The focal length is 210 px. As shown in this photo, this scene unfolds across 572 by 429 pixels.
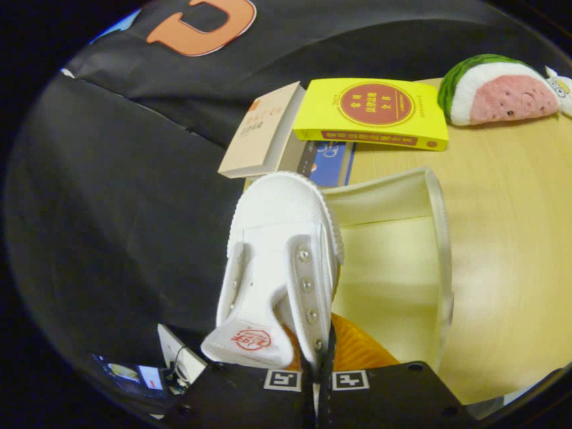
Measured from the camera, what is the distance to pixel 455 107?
0.724 feet

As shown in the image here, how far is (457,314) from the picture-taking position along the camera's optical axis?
189mm

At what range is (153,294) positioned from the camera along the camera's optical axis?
742 mm

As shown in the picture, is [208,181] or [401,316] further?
[208,181]

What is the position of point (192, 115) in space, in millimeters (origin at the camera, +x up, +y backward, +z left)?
(444, -705, 390)

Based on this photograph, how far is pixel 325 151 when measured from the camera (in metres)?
0.391

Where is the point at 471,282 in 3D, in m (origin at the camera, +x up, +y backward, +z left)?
(-0.107, -0.193, -0.246)

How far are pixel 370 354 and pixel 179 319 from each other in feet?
3.436

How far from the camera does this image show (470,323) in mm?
169

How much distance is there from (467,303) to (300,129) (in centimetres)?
41.6

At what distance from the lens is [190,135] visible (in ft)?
2.628

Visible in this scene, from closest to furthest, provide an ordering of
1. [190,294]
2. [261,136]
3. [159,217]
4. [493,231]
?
[493,231] < [261,136] < [159,217] < [190,294]

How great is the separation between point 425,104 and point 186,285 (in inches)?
42.73

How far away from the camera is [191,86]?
55.8 cm

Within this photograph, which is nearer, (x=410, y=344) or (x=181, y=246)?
(x=410, y=344)

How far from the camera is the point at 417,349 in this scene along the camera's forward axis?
0.193m

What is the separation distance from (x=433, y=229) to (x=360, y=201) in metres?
0.138

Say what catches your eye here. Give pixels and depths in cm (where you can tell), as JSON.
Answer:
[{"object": "beige book", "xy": [263, 132], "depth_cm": 41.9}, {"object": "translucent white storage box", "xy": [441, 243], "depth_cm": 12.4}, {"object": "yellow book", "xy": [373, 110], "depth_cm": 30.7}, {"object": "watermelon plush", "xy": [500, 89]}, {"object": "blue book", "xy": [332, 164], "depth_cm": 37.3}, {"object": "white canvas shoe", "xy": [277, 255]}]
